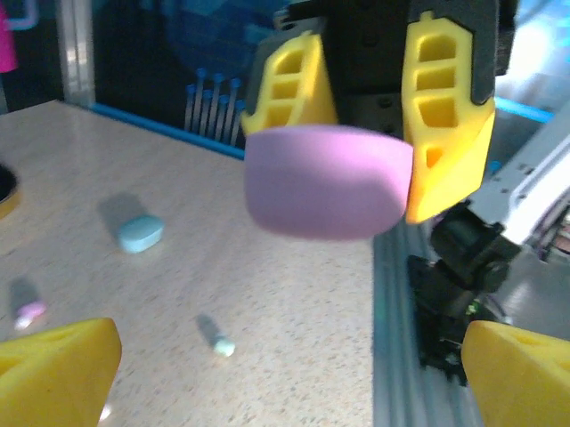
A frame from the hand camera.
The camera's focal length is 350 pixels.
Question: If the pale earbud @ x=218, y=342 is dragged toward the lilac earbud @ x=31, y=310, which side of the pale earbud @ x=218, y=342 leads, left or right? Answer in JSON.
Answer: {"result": "left"}

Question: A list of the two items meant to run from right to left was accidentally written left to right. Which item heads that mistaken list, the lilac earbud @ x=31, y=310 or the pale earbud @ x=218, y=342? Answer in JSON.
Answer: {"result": "the lilac earbud"}

